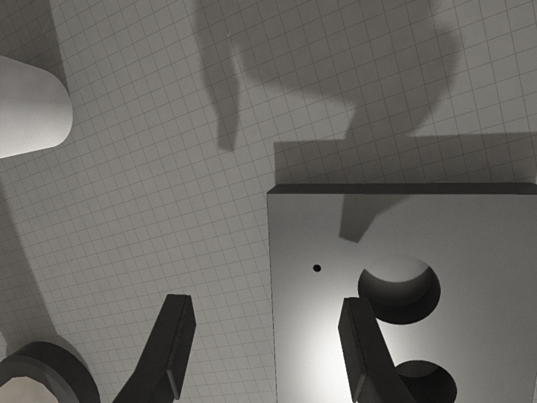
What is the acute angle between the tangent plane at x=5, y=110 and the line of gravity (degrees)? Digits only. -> 7
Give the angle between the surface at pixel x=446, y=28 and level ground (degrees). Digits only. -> 0
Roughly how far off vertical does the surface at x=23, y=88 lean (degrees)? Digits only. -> 7
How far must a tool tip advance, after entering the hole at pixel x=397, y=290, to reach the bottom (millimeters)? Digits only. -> 17
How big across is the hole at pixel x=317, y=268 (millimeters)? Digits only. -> 4
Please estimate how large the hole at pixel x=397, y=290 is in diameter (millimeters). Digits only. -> 37
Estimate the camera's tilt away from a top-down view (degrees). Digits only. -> 19
